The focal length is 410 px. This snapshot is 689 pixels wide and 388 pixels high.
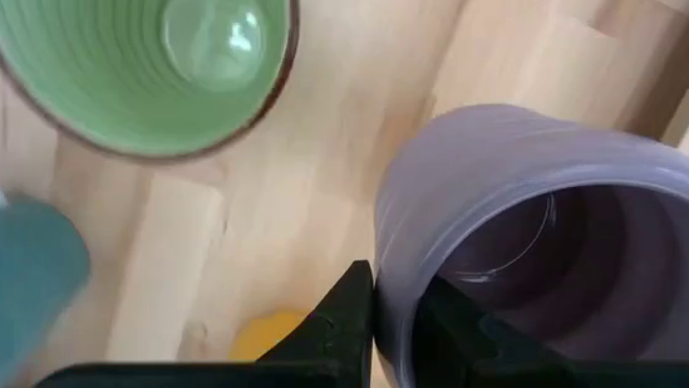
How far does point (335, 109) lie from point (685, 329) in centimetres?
17.5

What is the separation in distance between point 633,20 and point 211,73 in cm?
23.3

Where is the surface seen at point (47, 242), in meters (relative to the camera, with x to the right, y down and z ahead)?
(-0.151, 0.025, 0.208)

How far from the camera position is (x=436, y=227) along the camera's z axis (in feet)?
0.278

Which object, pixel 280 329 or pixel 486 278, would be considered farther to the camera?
pixel 280 329

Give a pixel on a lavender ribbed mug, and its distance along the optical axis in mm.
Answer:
(544, 240), 153 mm

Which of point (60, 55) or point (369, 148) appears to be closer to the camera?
point (60, 55)

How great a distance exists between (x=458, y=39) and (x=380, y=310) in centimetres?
17.7

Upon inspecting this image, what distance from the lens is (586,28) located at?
225 mm

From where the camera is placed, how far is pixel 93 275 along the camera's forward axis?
243 mm

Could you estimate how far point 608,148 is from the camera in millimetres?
79

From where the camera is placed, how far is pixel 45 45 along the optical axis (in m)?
0.128

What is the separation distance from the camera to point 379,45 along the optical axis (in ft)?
0.719

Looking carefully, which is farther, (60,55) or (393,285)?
(60,55)

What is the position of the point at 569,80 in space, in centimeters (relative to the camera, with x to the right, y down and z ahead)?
(12.9, -6.5, 23.2)

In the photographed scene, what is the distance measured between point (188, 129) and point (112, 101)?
1.31 inches

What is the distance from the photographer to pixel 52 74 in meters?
0.128

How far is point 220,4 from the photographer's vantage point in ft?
0.680
